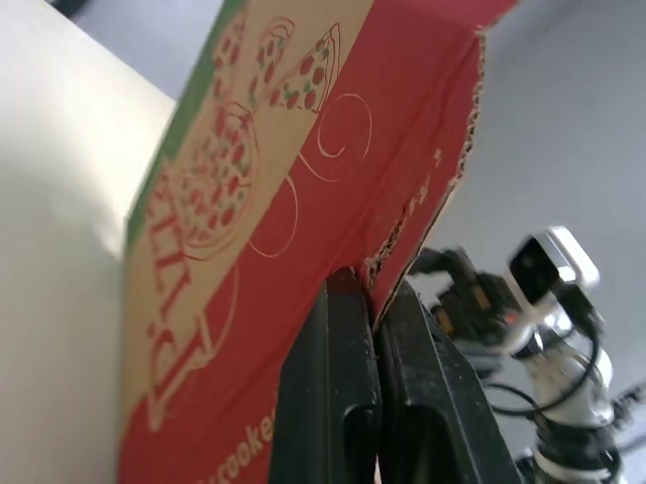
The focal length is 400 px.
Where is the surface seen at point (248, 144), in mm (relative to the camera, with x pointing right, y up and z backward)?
(-32, 42, -171)

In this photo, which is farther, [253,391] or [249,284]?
[249,284]

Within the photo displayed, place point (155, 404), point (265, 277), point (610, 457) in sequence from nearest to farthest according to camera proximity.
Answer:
point (265, 277), point (155, 404), point (610, 457)

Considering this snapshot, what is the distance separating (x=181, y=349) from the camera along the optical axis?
0.554ft

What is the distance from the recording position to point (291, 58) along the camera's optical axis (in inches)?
6.08

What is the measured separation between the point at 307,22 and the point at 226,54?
0.079m

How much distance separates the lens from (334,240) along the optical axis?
4.32 inches

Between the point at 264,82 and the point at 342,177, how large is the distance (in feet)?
0.264

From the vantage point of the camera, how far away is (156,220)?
0.810 feet

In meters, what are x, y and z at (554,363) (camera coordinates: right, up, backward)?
(0.192, -0.100, -0.328)

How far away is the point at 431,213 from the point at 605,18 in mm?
1100

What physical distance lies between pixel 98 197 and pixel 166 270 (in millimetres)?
186

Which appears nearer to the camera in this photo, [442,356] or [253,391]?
[442,356]

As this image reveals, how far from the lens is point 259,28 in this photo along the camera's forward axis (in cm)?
18.3

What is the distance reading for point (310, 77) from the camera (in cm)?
14.1

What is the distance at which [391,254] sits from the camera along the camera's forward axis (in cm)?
8.0

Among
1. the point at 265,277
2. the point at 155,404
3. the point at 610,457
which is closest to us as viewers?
the point at 265,277

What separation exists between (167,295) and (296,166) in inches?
4.22

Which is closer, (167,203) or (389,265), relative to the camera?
(389,265)

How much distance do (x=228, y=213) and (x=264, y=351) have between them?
0.073 metres

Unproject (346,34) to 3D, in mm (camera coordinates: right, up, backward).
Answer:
(8, 67, -128)

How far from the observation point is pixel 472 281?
12.01 inches

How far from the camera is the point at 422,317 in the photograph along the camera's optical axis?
0.234ft
